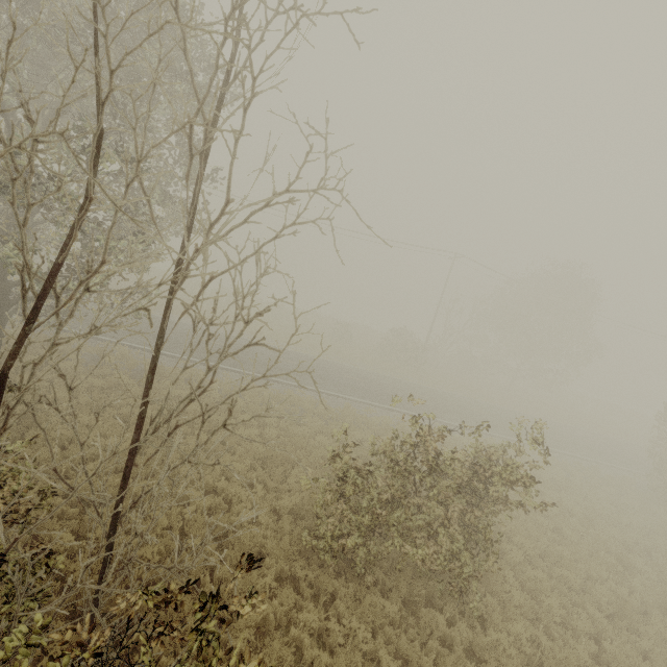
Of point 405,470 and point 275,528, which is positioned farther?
point 275,528

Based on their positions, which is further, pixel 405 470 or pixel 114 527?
pixel 405 470

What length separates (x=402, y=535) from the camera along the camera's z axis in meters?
7.75

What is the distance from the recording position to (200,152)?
4043 millimetres

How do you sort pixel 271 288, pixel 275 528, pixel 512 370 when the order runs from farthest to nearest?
1. pixel 271 288
2. pixel 512 370
3. pixel 275 528

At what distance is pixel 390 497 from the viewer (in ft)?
25.3

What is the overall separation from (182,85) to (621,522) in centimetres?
2335

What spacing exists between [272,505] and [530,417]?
87.3 ft

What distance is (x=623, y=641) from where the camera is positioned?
28.6 ft

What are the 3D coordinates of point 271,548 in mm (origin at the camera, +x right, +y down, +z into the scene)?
(-1489, 5168, 8008)

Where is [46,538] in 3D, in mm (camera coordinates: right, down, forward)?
(-5714, 4075, 6637)

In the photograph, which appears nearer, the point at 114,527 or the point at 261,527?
the point at 114,527

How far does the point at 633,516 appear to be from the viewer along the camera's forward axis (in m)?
15.5

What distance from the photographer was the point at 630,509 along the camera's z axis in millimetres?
17031

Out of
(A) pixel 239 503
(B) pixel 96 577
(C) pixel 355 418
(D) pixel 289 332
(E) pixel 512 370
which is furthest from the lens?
(E) pixel 512 370

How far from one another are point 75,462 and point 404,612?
9.28m

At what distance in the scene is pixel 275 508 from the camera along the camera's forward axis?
9.95m

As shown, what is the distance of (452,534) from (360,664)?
309 cm

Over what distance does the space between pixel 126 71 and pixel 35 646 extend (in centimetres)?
1211

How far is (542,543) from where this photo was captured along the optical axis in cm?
1191

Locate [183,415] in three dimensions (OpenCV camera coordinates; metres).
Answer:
(-5.79, 3.17, 12.91)
